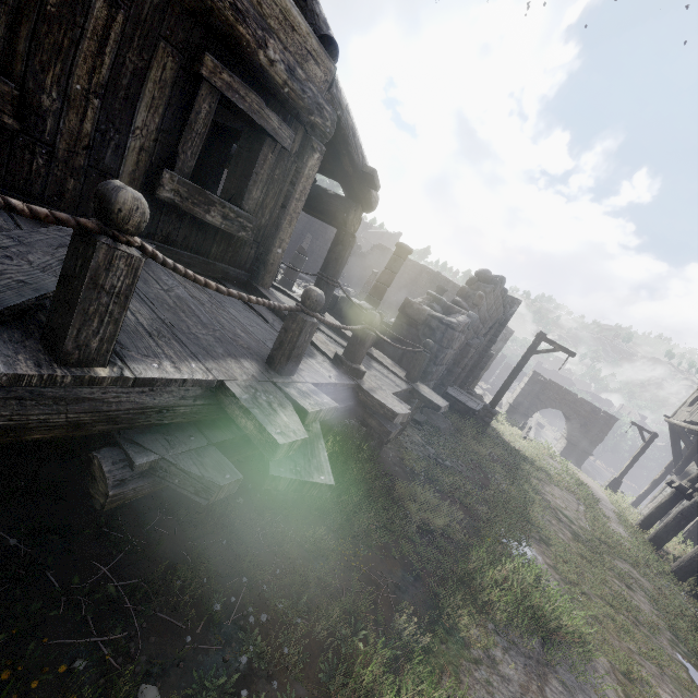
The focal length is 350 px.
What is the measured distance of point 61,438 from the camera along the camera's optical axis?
11.2 ft

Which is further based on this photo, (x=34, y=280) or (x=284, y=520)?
(x=284, y=520)

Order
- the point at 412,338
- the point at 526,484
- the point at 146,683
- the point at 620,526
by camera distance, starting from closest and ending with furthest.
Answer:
the point at 146,683 → the point at 412,338 → the point at 526,484 → the point at 620,526

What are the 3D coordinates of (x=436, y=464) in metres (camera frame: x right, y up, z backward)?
(2.18, -2.86, -8.67)

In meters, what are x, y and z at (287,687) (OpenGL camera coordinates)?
(-0.47, -2.61, -2.69)

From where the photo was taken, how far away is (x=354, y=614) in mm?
3594

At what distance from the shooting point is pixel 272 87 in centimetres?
391

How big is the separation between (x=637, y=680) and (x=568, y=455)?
101 feet

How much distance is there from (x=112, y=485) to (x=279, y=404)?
1.01 metres

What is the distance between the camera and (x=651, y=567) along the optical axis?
32.1 feet

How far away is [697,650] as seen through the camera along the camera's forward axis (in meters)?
6.66

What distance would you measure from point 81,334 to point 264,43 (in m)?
3.70

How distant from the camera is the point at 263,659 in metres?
2.79

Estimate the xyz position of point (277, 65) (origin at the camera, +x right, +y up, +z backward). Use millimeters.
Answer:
(-771, 3055, -3768)

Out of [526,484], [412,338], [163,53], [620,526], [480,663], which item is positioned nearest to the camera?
[163,53]

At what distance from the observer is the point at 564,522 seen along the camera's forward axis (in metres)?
9.35

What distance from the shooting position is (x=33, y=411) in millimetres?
1382

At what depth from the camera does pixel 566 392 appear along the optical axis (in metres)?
31.2

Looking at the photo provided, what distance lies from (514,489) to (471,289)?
5.86m

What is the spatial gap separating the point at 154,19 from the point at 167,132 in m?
0.82

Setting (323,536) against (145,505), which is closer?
(145,505)

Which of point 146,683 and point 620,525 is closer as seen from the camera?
point 146,683

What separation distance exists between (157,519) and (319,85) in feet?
17.3
